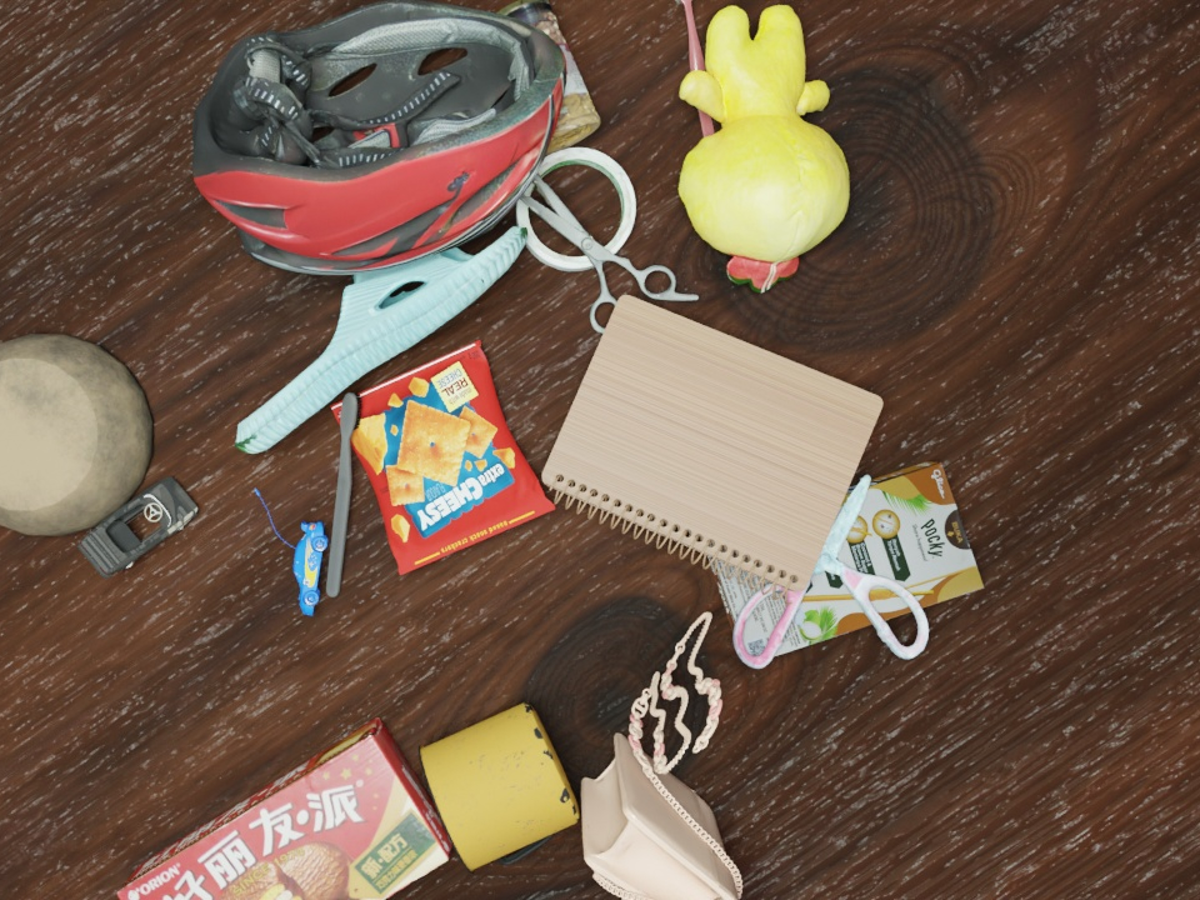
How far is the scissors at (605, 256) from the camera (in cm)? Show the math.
Edge pixels: (530, 183), (696, 301)
Real size across the line of sight ~ 15.6 cm
Size in pixels = sqrt((696 - 530)**2 + (301 - 183)**2) = 204 px
Focal length ~ 1150 px
Distance from the camera = focal length * real size / size in pixels = 1150 * 15.6 / 204 = 87.9 cm
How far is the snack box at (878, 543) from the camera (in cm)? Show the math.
Edge pixels: (724, 607), (962, 520)
Real size across the line of sight ~ 19.6 cm
Size in pixels = sqrt((962 - 724)**2 + (607 - 520)**2) = 253 px
Distance from the camera = focal length * real size / size in pixels = 1150 * 19.6 / 253 = 89.1 cm
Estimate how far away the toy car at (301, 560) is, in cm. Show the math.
Edge pixels: (257, 488), (308, 616)
Real size across the line of sight ~ 10.9 cm
Size in pixels = sqrt((308 - 257)**2 + (616 - 488)**2) = 138 px
Distance from the camera = focal length * real size / size in pixels = 1150 * 10.9 / 138 = 90.8 cm
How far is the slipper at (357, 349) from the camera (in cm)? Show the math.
Edge pixels: (235, 436), (523, 231)
Real size across the line of sight ~ 26.6 cm
Size in pixels = sqrt((523 - 235)**2 + (436 - 231)**2) = 354 px
Distance from the camera = focal length * real size / size in pixels = 1150 * 26.6 / 354 = 86.4 cm
